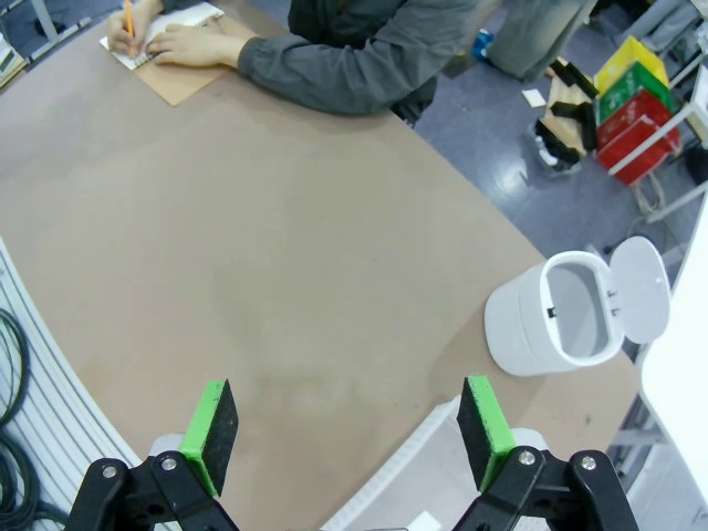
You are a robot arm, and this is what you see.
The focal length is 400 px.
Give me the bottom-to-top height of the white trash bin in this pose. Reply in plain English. The white trash bin rises 22.4 cm from the work surface.
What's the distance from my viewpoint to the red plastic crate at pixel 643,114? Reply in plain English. The camera depth at the red plastic crate at pixel 643,114 is 151.6 cm.
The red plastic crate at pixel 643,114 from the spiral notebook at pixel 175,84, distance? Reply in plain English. Between the red plastic crate at pixel 643,114 and the spiral notebook at pixel 175,84, the distance is 205.0 cm.
